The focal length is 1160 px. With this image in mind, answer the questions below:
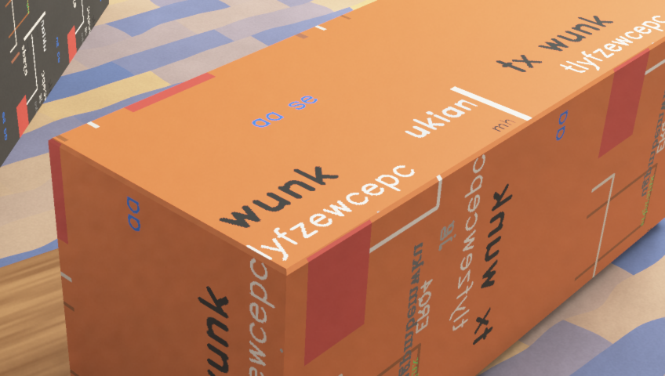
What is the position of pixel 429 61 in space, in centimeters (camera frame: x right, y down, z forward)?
(2.5, -3.3, 30.1)

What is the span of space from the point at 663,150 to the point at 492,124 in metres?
0.102

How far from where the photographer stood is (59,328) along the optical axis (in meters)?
0.318

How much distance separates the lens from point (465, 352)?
0.297 meters

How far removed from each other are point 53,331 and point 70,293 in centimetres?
4.3

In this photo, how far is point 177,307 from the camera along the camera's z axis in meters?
0.249

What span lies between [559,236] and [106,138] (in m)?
0.128

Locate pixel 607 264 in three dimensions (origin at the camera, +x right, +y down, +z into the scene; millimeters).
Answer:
(84, 23, 354)

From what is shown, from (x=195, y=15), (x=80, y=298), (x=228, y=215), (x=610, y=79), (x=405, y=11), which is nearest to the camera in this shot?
(x=228, y=215)

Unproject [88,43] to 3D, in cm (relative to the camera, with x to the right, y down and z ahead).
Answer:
(-10.0, -5.9, 47.7)

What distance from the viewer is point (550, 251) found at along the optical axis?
315 mm

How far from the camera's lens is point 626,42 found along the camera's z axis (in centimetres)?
31.6

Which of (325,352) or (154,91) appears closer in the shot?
(325,352)

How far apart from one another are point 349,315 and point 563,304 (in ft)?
0.383

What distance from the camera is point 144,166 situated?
0.250 meters

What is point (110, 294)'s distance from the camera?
266mm

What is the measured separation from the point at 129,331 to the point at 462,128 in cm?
9.0

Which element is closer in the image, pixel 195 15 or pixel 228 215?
pixel 228 215

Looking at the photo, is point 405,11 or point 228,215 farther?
point 405,11

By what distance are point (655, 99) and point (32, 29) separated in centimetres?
21.5

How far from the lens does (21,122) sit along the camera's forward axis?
40.8 centimetres

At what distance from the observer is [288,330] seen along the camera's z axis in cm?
22.8

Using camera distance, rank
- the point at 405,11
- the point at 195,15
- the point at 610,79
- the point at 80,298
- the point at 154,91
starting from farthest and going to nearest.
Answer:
the point at 195,15
the point at 154,91
the point at 405,11
the point at 610,79
the point at 80,298
